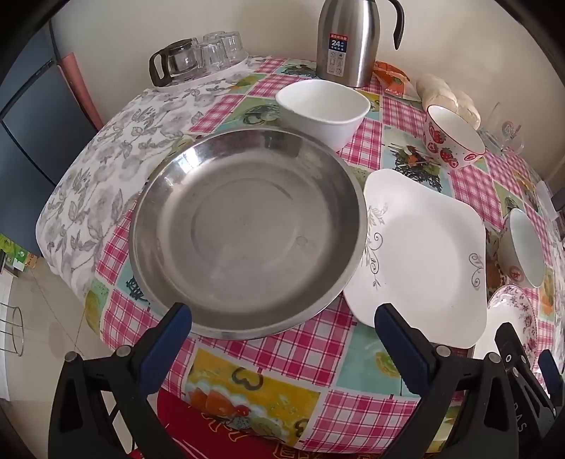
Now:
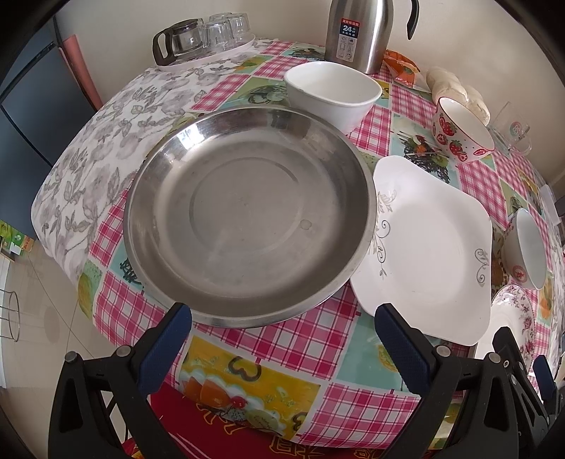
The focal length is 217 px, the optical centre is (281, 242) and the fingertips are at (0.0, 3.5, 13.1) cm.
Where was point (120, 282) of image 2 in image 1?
[126, 300]
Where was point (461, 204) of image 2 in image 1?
[454, 211]
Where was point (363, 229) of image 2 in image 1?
[355, 242]
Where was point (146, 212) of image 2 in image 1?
[150, 233]
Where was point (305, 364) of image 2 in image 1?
[305, 373]
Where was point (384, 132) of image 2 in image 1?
[375, 145]
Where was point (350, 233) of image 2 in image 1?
[343, 247]
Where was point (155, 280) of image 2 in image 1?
[161, 297]
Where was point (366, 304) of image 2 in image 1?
[360, 314]
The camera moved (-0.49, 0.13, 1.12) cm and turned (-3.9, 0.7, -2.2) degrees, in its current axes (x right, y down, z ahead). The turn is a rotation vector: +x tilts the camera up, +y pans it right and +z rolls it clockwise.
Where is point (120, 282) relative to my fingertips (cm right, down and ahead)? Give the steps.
Match in image 1: (126, 300)
Lens distortion: too large to triangulate
Depth ≈ 17.2 cm
Right of the camera ≈ -16.3 cm
Down from the camera ≈ 4.0 cm
From the fingertips = (right, down, depth) - fingertips = (-16.3, 4.0, 17.2) - (0.0, 3.5, 13.1) = (-16.3, 0.5, 4.1) cm
Is that point where the fingertips would close? no
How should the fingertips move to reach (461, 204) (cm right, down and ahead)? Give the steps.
Match in image 1: (454, 211)
Lens distortion: too large to triangulate
Depth ≈ 17.9 cm
Right of the camera ≈ 20.3 cm
Down from the camera ≈ -4.4 cm
From the fingertips = (right, down, depth) - fingertips = (20.3, -4.4, 17.9) - (0.0, 3.5, 13.1) = (20.3, -7.9, 4.8) cm
Is that point where the fingertips would close? no
